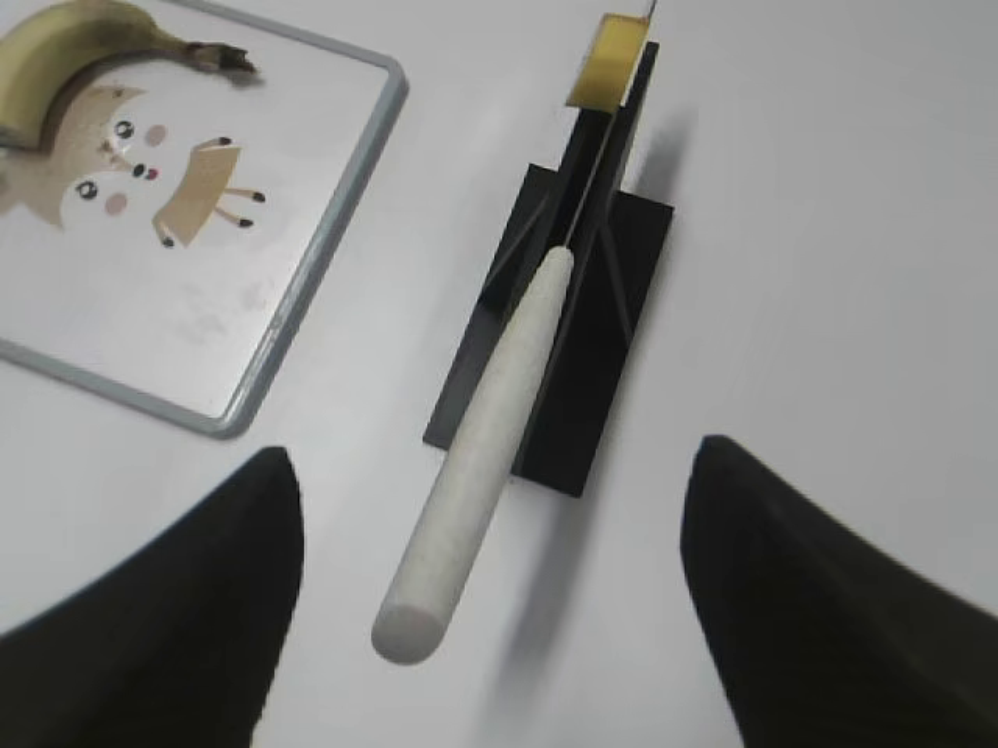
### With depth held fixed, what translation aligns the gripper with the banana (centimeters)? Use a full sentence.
Pointing the fingers straight at the banana calls for a shift of 21.1 cm to the left and 5.4 cm up.

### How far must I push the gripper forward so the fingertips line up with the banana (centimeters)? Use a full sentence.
To be level with the banana, the gripper must still advance 33.7 cm.

